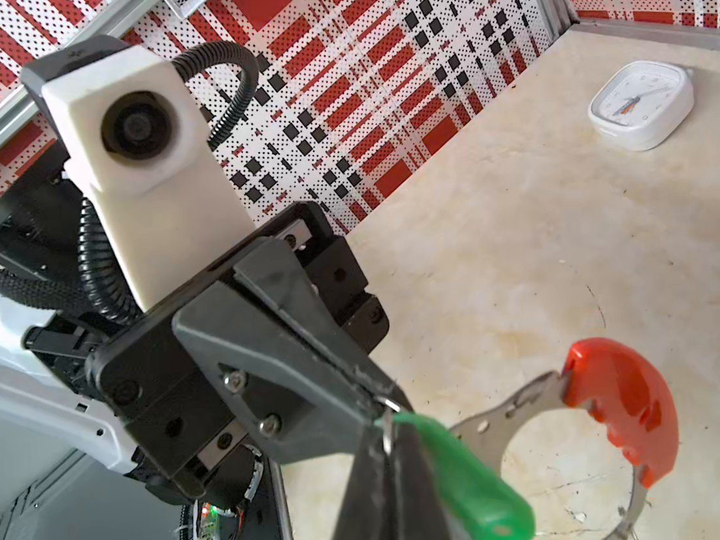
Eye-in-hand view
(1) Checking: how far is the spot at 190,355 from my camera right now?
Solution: About 0.156 meters.
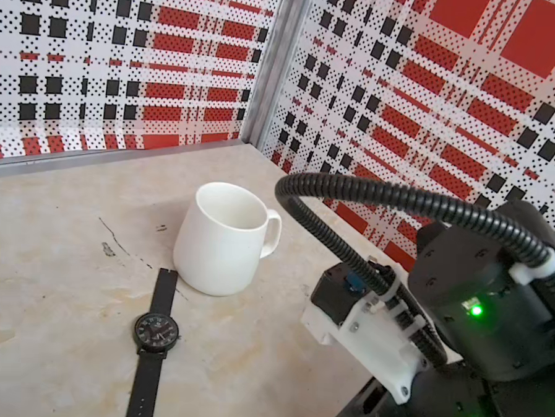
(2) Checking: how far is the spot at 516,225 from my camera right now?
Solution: About 0.168 meters.
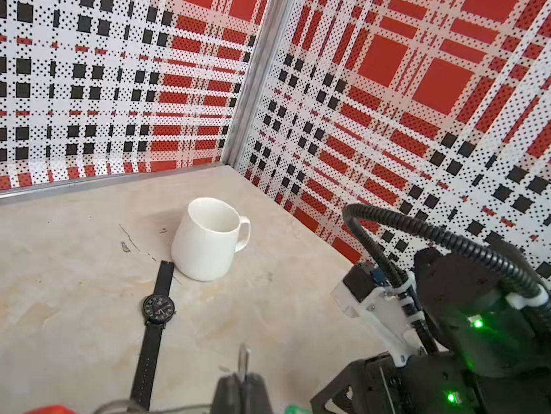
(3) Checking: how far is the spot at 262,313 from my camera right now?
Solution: About 0.486 meters.
